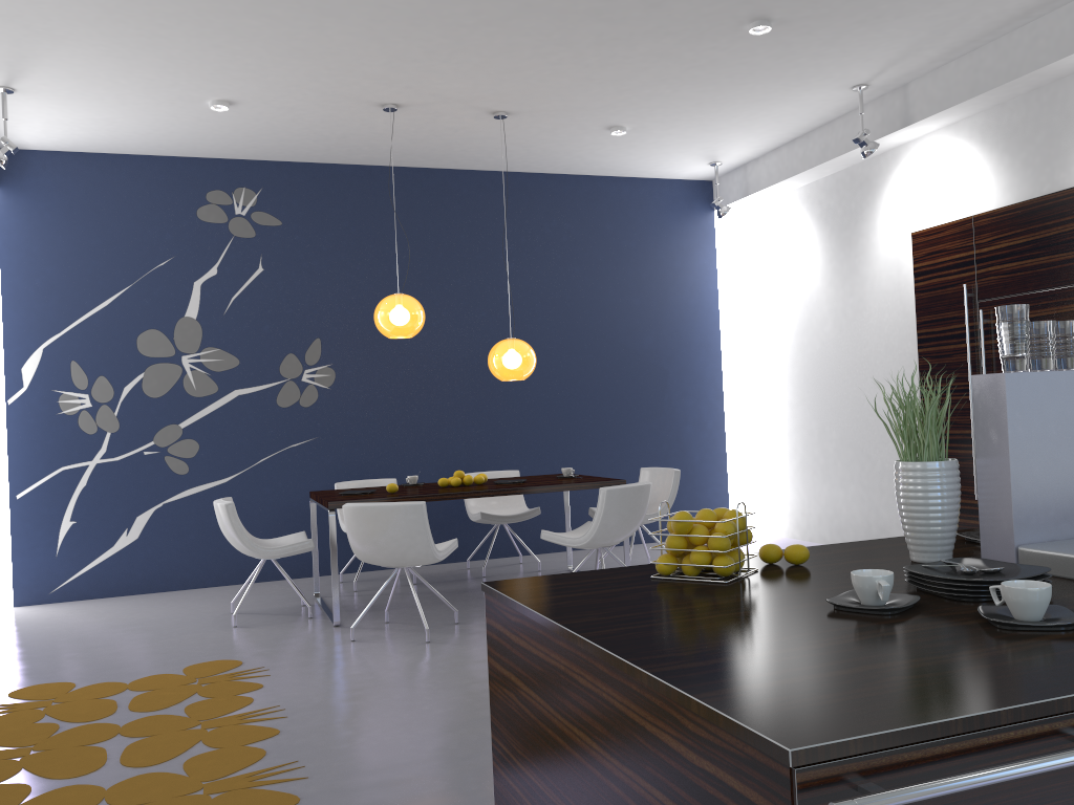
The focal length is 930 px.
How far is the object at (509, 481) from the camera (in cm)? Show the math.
Endpoints: (493, 481), (526, 480)
Real size: about 23.7 cm
Apparent size = sqrt((526 - 493)^2 + (481 - 480)^2) = 33 px
Distance = focal length * real size / apparent size = 930 * 23.7 / 33 = 667.9 cm
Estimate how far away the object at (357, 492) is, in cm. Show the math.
Endpoints: (338, 493), (376, 491)
Real size: about 25.8 cm
Apparent size = sqrt((376 - 338)^2 + (493 - 491)^2) = 38 px
Distance = focal length * real size / apparent size = 930 * 25.8 / 38 = 631.4 cm
